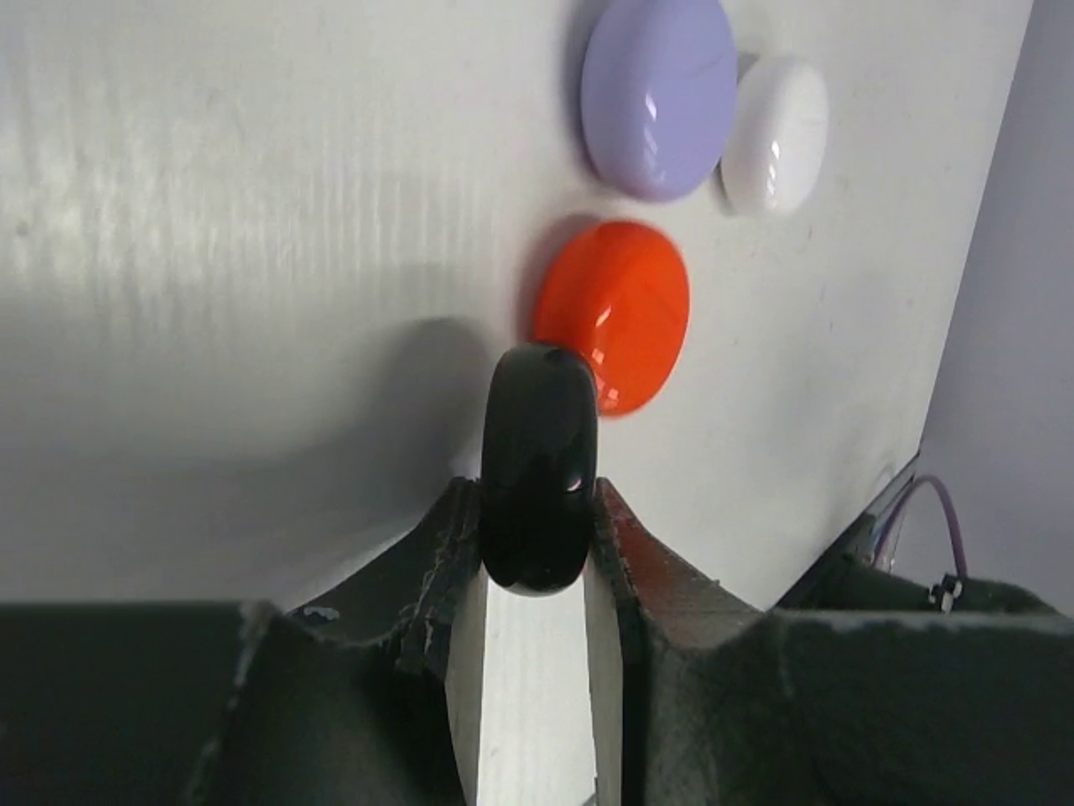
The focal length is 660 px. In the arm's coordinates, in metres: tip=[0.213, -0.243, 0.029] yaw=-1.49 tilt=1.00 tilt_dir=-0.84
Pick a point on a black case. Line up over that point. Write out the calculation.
Black case: pixel (537, 469)
Spot straight below the gripper: (491, 471)
Gap right in the picture ≈ -0.026 m (as if seen from straight overhead; perspective puts the point's pixel right of the landing spot)
Gap up in the picture ≈ 0.021 m
Picture right, in the arm's axes = (cos(yaw), sin(yaw)) = (cos(-1.49), sin(-1.49)) = (0.081, -0.997)
Picture up, in the arm's axes = (-sin(yaw), cos(yaw)) = (0.997, 0.081)
Move = gap right × picture right + gap up × picture up = -0.026 × (0.081, -0.997) + 0.021 × (0.997, 0.081) = (0.019, 0.028) m
Goal = tip + move = (0.213, -0.243) + (0.019, 0.028) = (0.232, -0.215) m
Length of the move = √(0.019² + 0.028²) = 0.034 m
Lined up to begin with (within 0.02 m)? 0.034 ≥ 0.02, so no
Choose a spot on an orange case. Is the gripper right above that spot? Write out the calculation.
Orange case: pixel (613, 313)
Spot straight below the gripper: (491, 471)
Gap right in the picture ≈ 0.019 m
Gap up in the picture ≈ 0.039 m
Picture right, in the arm's axes = (cos(yaw), sin(yaw)) = (cos(-1.49), sin(-1.49)) = (0.081, -0.997)
Picture up, in the arm's axes = (-sin(yaw), cos(yaw)) = (0.997, 0.081)
Move = gap right × picture right + gap up × picture up = 0.019 × (0.081, -0.997) + 0.039 × (0.997, 0.081) = (0.040, -0.016) m
Goal = tip + move = (0.213, -0.243) + (0.040, -0.016) = (0.253, -0.259) m
Length of the move = √(0.040² + (-0.016)²) = 0.043 m
Lined up (within 0.02 m)? 0.043 ≥ 0.02, so no
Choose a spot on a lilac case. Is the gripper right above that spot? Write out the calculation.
Lilac case: pixel (658, 94)
Spot straight below the gripper: (491, 471)
Gap right in the picture ≈ 0.033 m
Gap up in the picture ≈ 0.084 m
Picture right, in the arm's axes = (cos(yaw), sin(yaw)) = (cos(-1.49), sin(-1.49)) = (0.081, -0.997)
Picture up, in the arm's axes = (-sin(yaw), cos(yaw)) = (0.997, 0.081)
Move = gap right × picture right + gap up × picture up = 0.033 × (0.081, -0.997) + 0.084 × (0.997, 0.081) = (0.086, -0.026) m
Goal = tip + move = (0.213, -0.243) + (0.086, -0.026) = (0.299, -0.269) m
Length of the move = √(0.086² + (-0.026)²) = 0.090 m
Lined up (within 0.02 m)? 0.090 ≥ 0.02, so no
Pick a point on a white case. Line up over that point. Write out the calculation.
White case: pixel (776, 136)
Spot straight below the gripper: (491, 471)
Gap right in the picture ≈ 0.103 m
Gap up in the picture ≈ 0.078 m
Picture right, in the arm's axes = (cos(yaw), sin(yaw)) = (cos(-1.49), sin(-1.49)) = (0.081, -0.997)
Picture up, in the arm's axes = (-sin(yaw), cos(yaw)) = (0.997, 0.081)
Move = gap right × picture right + gap up × picture up = 0.103 × (0.081, -0.997) + 0.078 × (0.997, 0.081) = (0.086, -0.096) m
Goal = tip + move = (0.213, -0.243) + (0.086, -0.096) = (0.299, -0.339) m
Length of the move = √(0.086² + (-0.096)²) = 0.129 m
Lined up to begin with (within 0.02 m)? 0.129 ≥ 0.02, so no
